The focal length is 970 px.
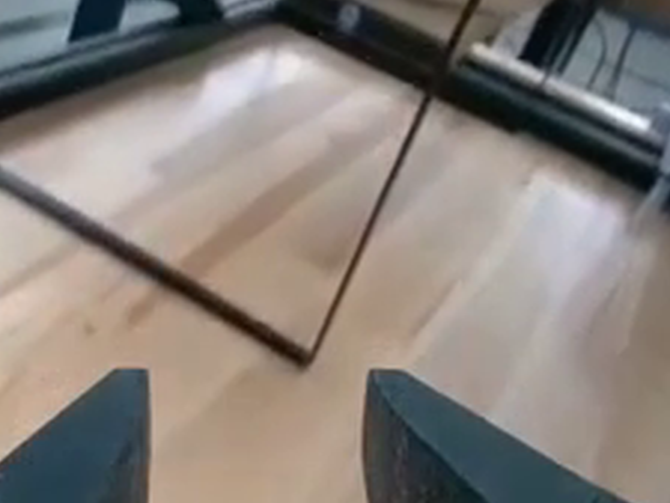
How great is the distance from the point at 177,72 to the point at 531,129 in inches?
11.30

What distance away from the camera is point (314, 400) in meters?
0.385

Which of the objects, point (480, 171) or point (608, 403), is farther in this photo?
point (480, 171)

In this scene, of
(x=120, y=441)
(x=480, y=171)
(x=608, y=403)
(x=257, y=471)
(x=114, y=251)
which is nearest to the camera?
(x=120, y=441)

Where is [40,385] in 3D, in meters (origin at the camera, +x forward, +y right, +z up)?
(0.330, -0.104, -0.047)

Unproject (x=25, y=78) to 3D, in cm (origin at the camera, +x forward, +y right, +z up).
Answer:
(48.9, -16.3, 9.1)

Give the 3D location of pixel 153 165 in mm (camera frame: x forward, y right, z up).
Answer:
(498, -96, 45)

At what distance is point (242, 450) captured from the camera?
34.3 centimetres

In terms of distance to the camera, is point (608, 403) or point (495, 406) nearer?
point (495, 406)

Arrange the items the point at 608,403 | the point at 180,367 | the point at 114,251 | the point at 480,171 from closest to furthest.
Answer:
the point at 180,367
the point at 114,251
the point at 608,403
the point at 480,171

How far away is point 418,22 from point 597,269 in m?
0.304

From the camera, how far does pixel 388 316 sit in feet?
1.503

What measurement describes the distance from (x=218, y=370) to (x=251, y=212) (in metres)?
0.134

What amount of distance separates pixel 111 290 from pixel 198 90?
9.34 inches

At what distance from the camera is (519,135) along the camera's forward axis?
2.456 feet

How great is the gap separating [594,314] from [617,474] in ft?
0.441

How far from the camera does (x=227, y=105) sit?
23.56 inches

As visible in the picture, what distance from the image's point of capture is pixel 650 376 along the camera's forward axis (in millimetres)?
505

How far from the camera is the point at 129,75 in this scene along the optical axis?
585 mm

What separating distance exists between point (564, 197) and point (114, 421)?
61.1 centimetres

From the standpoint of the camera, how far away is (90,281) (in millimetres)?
391

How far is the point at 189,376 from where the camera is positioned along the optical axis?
0.367 m
